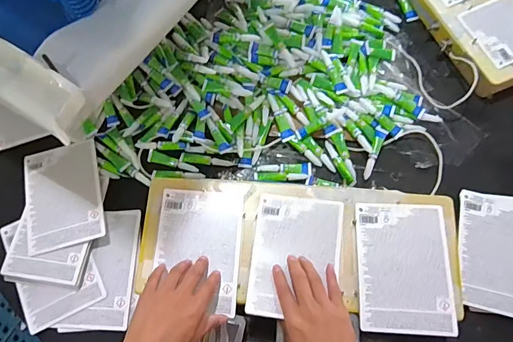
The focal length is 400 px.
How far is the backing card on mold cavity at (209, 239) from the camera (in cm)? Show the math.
Opposite edges: (232, 184), (221, 315)
Real size ≈ 17.9 cm
Size in pixels = sqrt((232 - 221)^2 + (315 - 184)^2) = 131 px
Distance from the camera = focal length * real size / size in pixels = 400 * 17.9 / 131 = 54.7 cm
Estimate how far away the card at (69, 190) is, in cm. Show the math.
Opposite edges: (64, 146), (64, 247)
Real size ≈ 15.4 cm
Size in pixels = 247 - 146 = 101 px
Distance from the camera = focal length * real size / size in pixels = 400 * 15.4 / 101 = 61.0 cm
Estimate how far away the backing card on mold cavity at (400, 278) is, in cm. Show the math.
Opposite edges: (404, 203), (404, 334)
Real size ≈ 17.2 cm
Size in pixels = 334 - 203 = 131 px
Distance from the camera = focal length * real size / size in pixels = 400 * 17.2 / 131 = 52.5 cm
